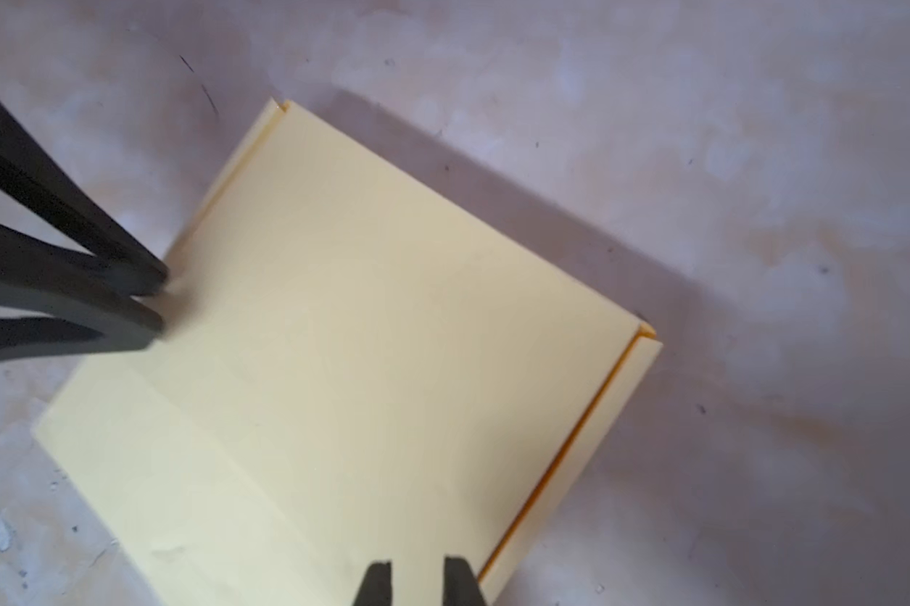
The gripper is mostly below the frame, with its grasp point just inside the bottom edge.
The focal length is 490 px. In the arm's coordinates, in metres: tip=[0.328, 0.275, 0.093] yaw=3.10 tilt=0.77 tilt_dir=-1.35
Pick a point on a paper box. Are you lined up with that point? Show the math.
Paper box: pixel (383, 383)
Where the gripper would land if it went straight down: (438, 560)
Error right in the image ~ -0.015 m
Error up in the image ~ 0.043 m
Image right, in the arm's axes = (cos(yaw), sin(yaw)) = (cos(3.10), sin(3.10)) = (-0.999, 0.042)
Image up, in the arm's axes = (-sin(yaw), cos(yaw)) = (-0.042, -0.999)
Move = error right * image right + error up * image up = -0.015 * (-0.999, 0.042) + 0.043 * (-0.042, -0.999) = (0.013, -0.044) m
Goal = tip + move = (0.328, 0.275) + (0.013, -0.044) = (0.341, 0.231) m
Distance to move = sqrt(0.013**2 + (-0.044)**2) = 0.046 m
Lined up (within 0.02 m)? 0.046 >= 0.02, so no
